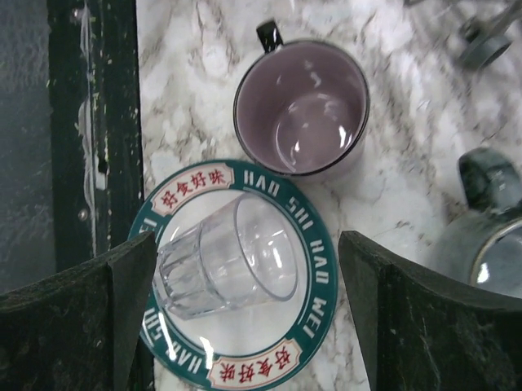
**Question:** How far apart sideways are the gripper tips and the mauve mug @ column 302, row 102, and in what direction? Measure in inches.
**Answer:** Right by 1.7 inches

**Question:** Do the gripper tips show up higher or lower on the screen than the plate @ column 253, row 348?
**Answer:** Higher

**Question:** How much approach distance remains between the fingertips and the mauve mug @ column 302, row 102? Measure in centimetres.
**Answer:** Roughly 16.1 centimetres

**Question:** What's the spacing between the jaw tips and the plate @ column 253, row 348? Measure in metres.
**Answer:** Roughly 0.171 metres

